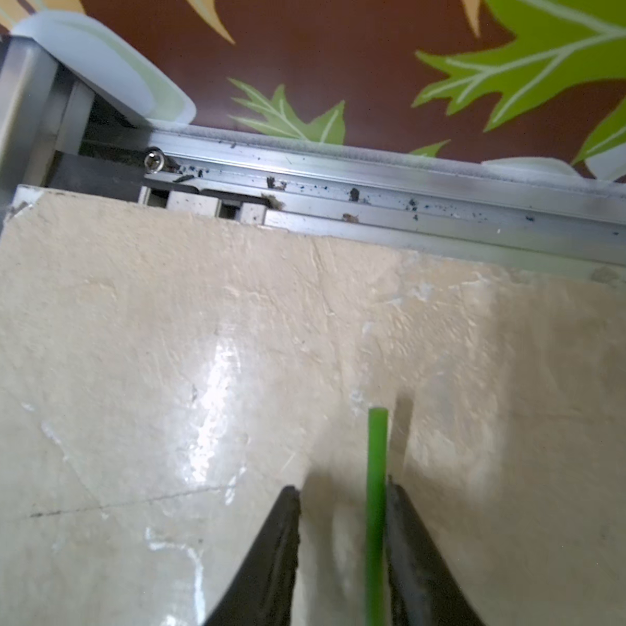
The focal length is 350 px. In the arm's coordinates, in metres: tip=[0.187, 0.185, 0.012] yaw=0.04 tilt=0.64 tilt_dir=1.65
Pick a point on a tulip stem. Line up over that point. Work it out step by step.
Tulip stem: pixel (376, 460)
Going straight down, the gripper lands at: (346, 498)
Error right in the image ~ 0.007 m
Error up in the image ~ 0.012 m
Image right, in the arm's axes = (cos(yaw), sin(yaw)) = (cos(0.04), sin(0.04)) = (0.999, 0.040)
Image up, in the arm's axes = (-sin(yaw), cos(yaw)) = (-0.040, 0.999)
Move = error right * image right + error up * image up = 0.007 * (0.999, 0.040) + 0.012 * (-0.040, 0.999) = (0.007, 0.012) m
New position = tip + move = (0.187, 0.185) + (0.007, 0.012) = (0.194, 0.197) m
Length of the move = sqrt(0.007**2 + 0.012**2) = 0.014 m
Lined up before the move (within 0.02 m)? 0.014 < 0.02, so yes
